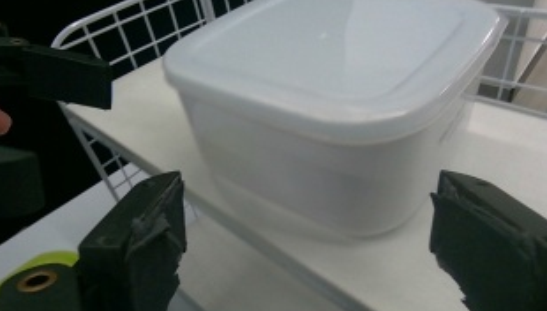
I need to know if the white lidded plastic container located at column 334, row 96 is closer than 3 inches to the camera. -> No.
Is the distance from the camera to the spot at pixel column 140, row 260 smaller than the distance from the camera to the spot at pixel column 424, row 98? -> Yes.
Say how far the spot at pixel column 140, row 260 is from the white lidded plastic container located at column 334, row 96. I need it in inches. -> Roughly 3.2 inches.
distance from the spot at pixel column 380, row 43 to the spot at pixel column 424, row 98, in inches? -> Approximately 2.0 inches.
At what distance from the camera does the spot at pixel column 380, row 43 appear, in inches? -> Somewhere near 6.4 inches.
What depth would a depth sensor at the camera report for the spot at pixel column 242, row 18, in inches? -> 8.1 inches.
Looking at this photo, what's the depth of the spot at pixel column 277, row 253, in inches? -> I'd say 6.4 inches.
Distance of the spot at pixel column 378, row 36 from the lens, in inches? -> The depth is 6.6 inches.
